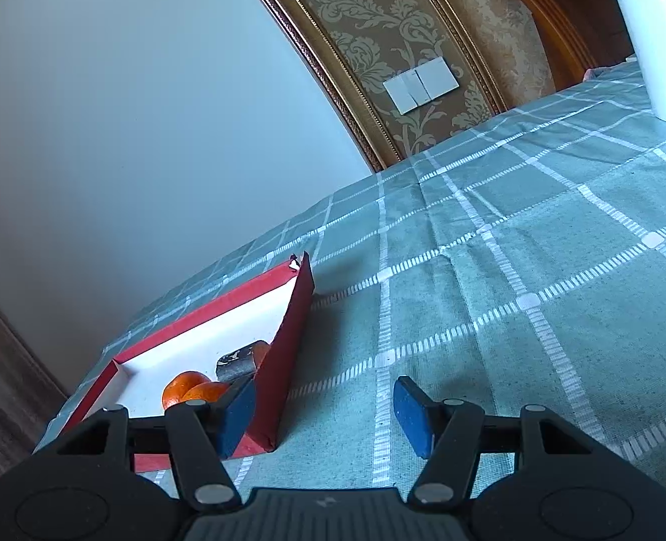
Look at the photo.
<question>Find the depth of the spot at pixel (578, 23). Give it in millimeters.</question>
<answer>approximately 700 mm</answer>
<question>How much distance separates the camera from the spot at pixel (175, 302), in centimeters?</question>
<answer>approximately 66 cm</answer>
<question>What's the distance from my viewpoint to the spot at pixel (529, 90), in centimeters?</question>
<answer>approximately 88 cm</answer>
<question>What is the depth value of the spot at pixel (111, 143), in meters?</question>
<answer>approximately 0.82 m</answer>
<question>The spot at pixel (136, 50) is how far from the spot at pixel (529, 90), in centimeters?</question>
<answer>approximately 106 cm</answer>
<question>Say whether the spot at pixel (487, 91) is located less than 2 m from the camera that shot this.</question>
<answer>yes</answer>
